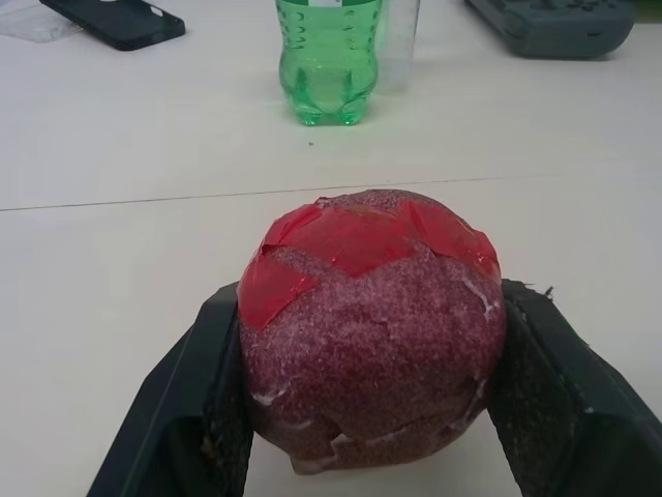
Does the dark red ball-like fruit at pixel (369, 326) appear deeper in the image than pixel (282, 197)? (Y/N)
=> N
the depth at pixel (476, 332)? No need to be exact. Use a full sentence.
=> From the viewpoint of this photo, pixel (476, 332) is 67 millimeters away.
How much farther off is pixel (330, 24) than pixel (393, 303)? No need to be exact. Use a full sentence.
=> Pixel (330, 24) is farther from the camera than pixel (393, 303) by 150 millimeters.
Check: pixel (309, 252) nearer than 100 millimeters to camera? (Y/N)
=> Y
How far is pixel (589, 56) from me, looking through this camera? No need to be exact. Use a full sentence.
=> Measured from the camera, pixel (589, 56) is 328 millimeters away.
